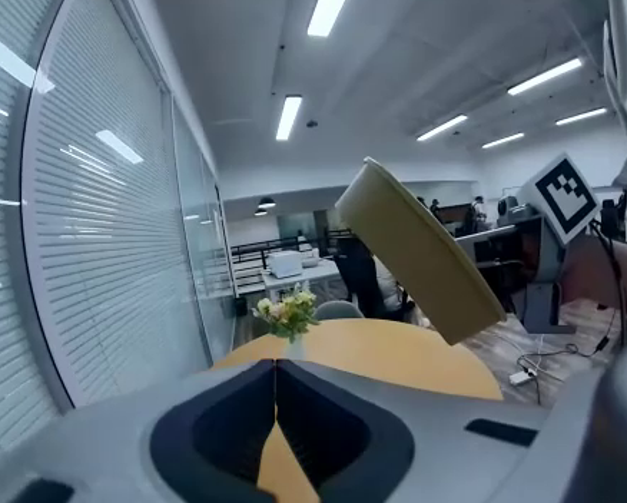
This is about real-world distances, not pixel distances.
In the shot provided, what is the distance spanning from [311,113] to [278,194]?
6.470 ft

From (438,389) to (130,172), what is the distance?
4.329 feet

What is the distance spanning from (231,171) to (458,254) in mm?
5171

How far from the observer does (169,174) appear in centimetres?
109.6

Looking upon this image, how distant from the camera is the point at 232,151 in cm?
445.6

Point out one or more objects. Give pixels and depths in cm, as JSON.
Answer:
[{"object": "table", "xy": [387, 354], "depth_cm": 79.8}, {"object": "container", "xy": [423, 255], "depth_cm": 12.8}]

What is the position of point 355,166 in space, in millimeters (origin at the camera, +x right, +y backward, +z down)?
(1112, -5375, -2138)

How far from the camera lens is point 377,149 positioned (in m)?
5.463

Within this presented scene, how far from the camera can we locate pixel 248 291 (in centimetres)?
471.8

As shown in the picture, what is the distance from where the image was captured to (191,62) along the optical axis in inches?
79.59

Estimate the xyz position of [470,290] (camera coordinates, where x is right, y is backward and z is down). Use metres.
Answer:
(0.094, -0.118, 0.022)

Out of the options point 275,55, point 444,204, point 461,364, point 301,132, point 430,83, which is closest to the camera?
point 461,364

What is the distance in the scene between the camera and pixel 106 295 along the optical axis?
0.427 m

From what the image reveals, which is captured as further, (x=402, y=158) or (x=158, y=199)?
(x=402, y=158)

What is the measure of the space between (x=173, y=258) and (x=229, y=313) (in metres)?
2.110

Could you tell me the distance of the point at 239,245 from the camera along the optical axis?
18.356 feet

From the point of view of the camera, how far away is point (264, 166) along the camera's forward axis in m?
4.741

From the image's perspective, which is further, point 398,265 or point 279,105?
point 279,105
